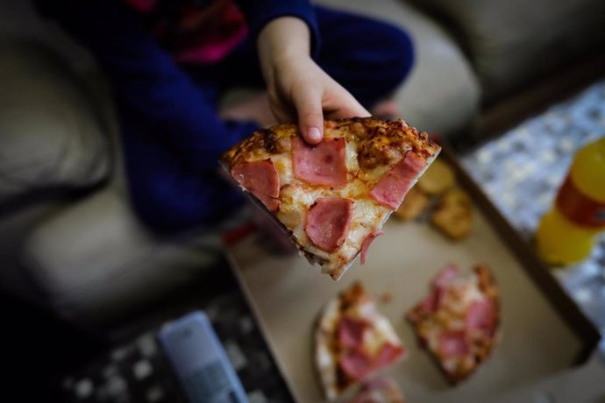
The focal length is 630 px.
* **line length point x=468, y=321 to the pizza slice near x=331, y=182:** 306 mm
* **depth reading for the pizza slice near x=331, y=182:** 469 mm
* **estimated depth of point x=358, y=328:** 689 mm
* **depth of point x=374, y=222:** 461 mm
